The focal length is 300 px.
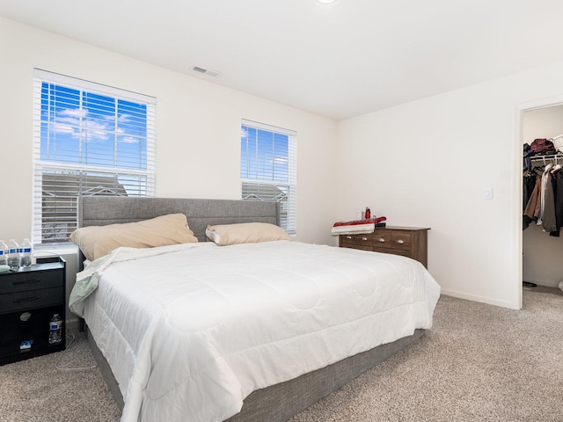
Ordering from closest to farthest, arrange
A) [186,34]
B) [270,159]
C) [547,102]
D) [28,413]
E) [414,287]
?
[28,413]
[414,287]
[186,34]
[547,102]
[270,159]

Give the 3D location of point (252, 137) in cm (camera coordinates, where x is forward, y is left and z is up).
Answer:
(404, 38, 97)

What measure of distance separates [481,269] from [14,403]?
4138mm

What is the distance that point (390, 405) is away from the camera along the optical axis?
1.57 metres

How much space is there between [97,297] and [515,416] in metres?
2.32

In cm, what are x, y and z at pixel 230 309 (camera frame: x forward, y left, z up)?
(120, 20, -39)

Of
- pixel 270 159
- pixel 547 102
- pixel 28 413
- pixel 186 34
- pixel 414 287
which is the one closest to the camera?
pixel 28 413

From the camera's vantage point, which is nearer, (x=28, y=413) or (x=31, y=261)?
(x=28, y=413)

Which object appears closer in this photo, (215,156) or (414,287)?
(414,287)

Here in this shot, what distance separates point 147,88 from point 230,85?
37.5 inches

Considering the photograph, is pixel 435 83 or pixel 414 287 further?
pixel 435 83

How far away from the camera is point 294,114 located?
4.39 meters

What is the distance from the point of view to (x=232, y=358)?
1.15 metres

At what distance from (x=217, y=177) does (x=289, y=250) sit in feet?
4.80

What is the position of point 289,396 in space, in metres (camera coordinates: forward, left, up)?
(1.41, -0.04, -0.86)

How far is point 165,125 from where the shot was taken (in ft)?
10.4

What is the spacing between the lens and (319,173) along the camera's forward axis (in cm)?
476

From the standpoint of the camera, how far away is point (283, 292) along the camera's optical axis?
1.40 m

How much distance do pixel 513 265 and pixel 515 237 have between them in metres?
0.30

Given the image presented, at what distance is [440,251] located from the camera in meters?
3.81

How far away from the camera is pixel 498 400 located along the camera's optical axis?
5.33ft

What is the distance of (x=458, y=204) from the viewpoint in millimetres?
3646

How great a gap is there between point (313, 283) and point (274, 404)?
56 centimetres
